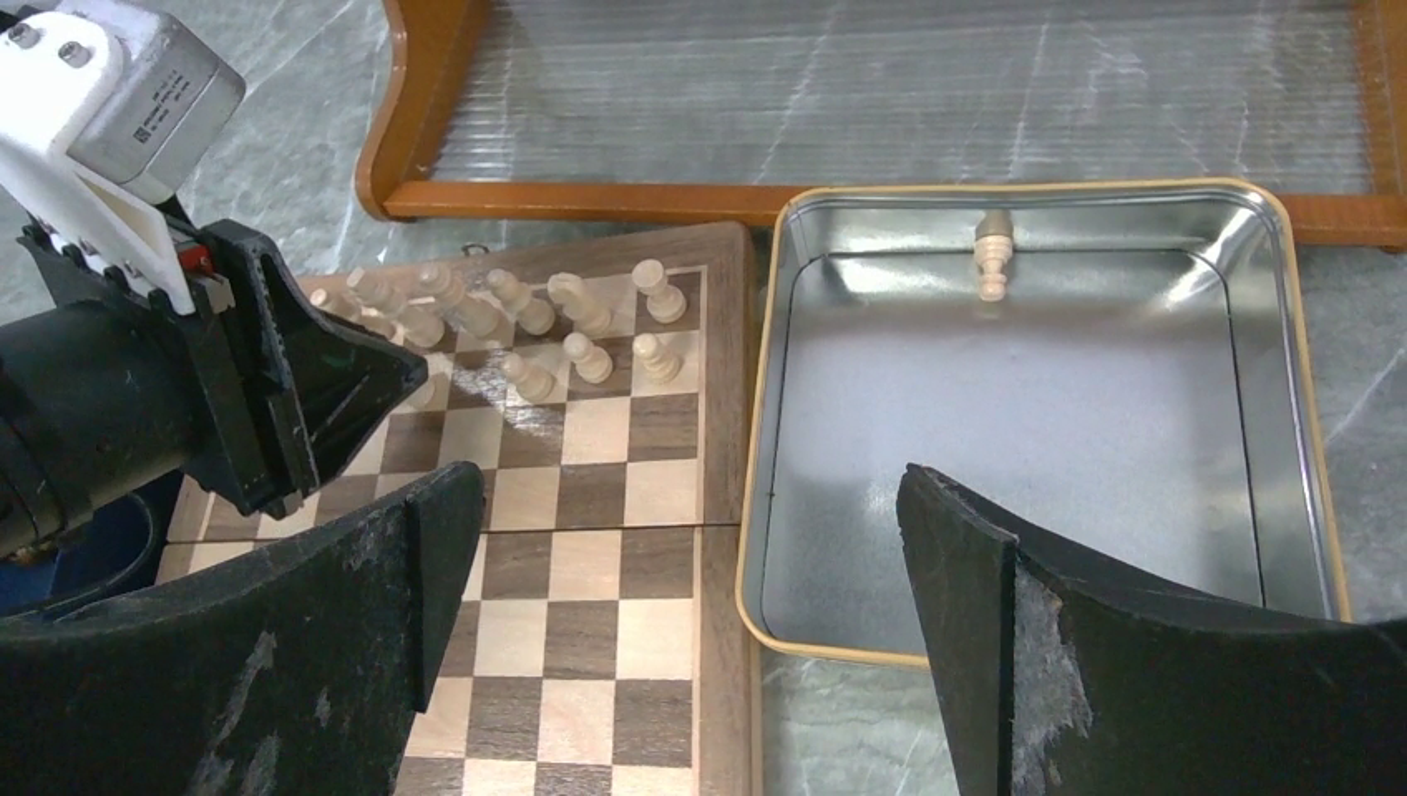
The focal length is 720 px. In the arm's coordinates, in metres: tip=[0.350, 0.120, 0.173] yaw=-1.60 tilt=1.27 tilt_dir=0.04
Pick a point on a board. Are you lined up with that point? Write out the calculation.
Board: at (593, 700)
Going straight down, the gripper lands at: (791, 586)
Offset right in the picture ≈ -0.077 m
Offset up in the picture ≈ -0.043 m
Picture right, in the arm's axes = (cos(yaw), sin(yaw)) = (cos(-1.60), sin(-1.60)) = (-0.029, -1.000)
Picture up, in the arm's axes = (-sin(yaw), cos(yaw)) = (1.000, -0.029)
Move = offset right × picture right + offset up × picture up = -0.077 × (-0.029, -1.000) + (-0.043) × (1.000, -0.029) = (-0.041, 0.078) m
New position = tip + move = (0.350, 0.120) + (-0.041, 0.078) = (0.309, 0.198) m
Distance to move = √((-0.041)² + 0.078²) = 0.088 m
Lined up (within 0.02 m)? 0.088 ≥ 0.02, so no
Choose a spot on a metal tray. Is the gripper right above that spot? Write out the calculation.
Metal tray: at (1100, 397)
Going straight down, the gripper lands at: (791, 586)
Offset right in the picture ≈ 0.130 m
Offset up in the picture ≈ 0.073 m
Picture right, in the arm's axes = (cos(yaw), sin(yaw)) = (cos(-1.60), sin(-1.60)) = (-0.029, -1.000)
Picture up, in the arm's axes = (-sin(yaw), cos(yaw)) = (1.000, -0.029)
Move = offset right × picture right + offset up × picture up = 0.130 × (-0.029, -1.000) + 0.073 × (1.000, -0.029) = (0.069, -0.132) m
New position = tip + move = (0.350, 0.120) + (0.069, -0.132) = (0.419, -0.012) m
Distance to move = √(0.069² + (-0.132)²) = 0.149 m
Lined up (within 0.02 m)? 0.149 ≥ 0.02, so no
